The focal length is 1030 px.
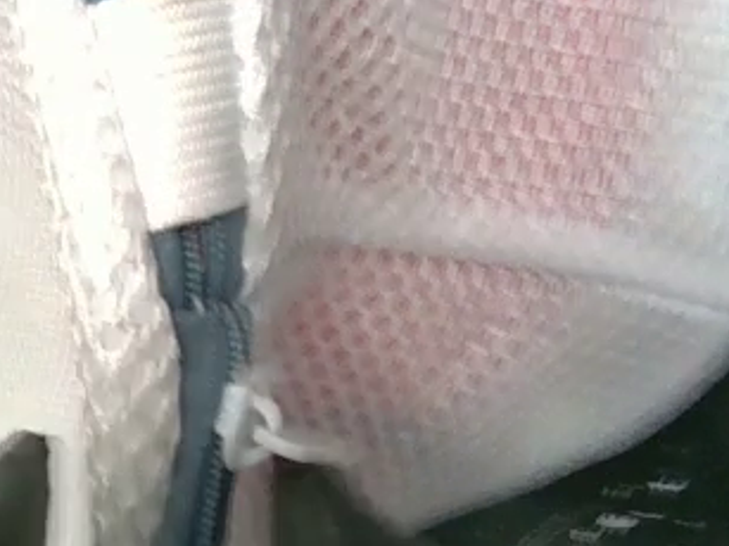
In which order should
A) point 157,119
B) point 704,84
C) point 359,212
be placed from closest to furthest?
1. point 157,119
2. point 359,212
3. point 704,84

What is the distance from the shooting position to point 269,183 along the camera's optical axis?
12.2 centimetres

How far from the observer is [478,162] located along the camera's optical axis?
0.15 metres

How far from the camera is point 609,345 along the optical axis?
6.89 inches

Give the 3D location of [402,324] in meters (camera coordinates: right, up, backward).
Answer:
(0.005, -0.007, -0.149)

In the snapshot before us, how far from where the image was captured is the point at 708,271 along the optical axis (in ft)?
0.60

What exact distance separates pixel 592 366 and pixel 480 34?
0.06 meters

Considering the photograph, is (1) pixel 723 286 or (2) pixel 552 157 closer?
(2) pixel 552 157

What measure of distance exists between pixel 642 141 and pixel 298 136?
0.06 m

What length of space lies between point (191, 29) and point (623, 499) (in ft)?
0.50

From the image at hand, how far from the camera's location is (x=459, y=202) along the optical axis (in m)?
0.15

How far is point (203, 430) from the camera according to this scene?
0.402 feet

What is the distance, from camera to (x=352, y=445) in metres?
0.15

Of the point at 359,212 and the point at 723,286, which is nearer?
the point at 359,212

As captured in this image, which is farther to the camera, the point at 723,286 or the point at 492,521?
the point at 492,521

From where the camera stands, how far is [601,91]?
0.16 meters

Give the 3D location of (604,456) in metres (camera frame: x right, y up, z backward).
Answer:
(0.051, -0.040, -0.230)

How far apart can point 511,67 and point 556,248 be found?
1.09 inches

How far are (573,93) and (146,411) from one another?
80mm

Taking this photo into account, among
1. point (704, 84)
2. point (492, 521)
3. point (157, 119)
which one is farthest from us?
point (492, 521)

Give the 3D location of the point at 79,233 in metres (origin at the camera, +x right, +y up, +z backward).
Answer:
(-0.035, 0.005, -0.123)

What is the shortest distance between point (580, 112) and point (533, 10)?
0.02 m

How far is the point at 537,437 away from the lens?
177 mm
